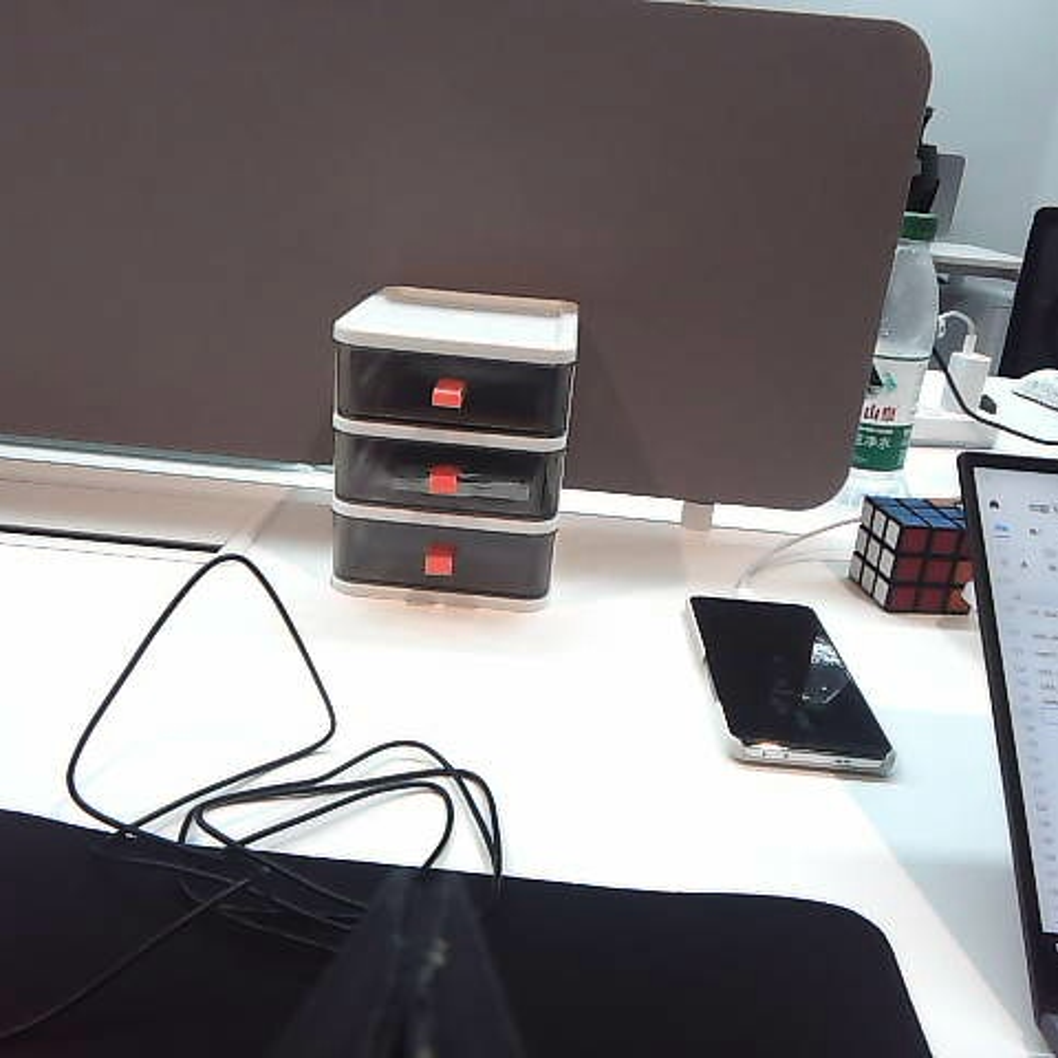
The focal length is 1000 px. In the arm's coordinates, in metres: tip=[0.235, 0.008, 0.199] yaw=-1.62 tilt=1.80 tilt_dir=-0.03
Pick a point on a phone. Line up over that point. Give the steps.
Phone: at (790, 686)
Spot straight below the gripper: below the image
Offset right in the image ~ 0.152 m
Offset up in the image ~ 0.382 m
Image right, in the arm's axes = (cos(yaw), sin(yaw)) = (cos(-1.62), sin(-1.62)) = (-0.049, -0.999)
Image up, in the arm's axes = (-sin(yaw), cos(yaw)) = (0.999, -0.049)
Move = offset right * image right + offset up * image up = 0.152 * (-0.049, -0.999) + 0.382 * (0.999, -0.049) = (0.374, -0.171) m
Target = tip + move = (0.235, 0.008) + (0.374, -0.171) = (0.609, -0.163) m
Length of the move = sqrt(0.374**2 + (-0.171)**2) = 0.411 m
Lined up before the move (within 0.02 m)? 0.411 >= 0.02, so no
